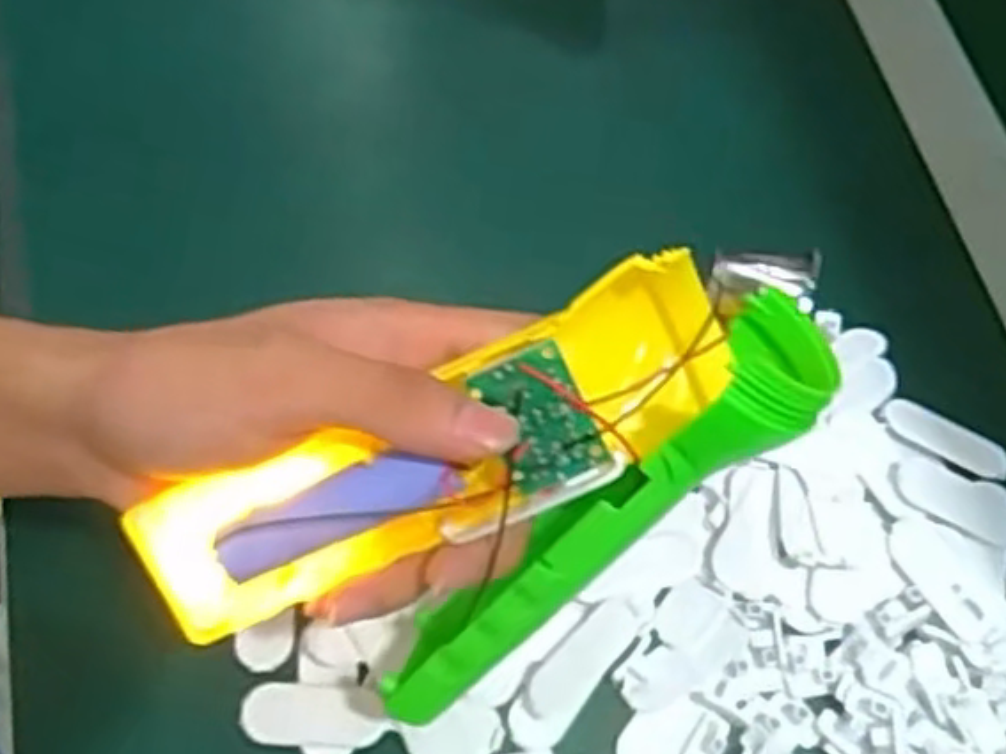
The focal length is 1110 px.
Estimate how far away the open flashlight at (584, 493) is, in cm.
29.6
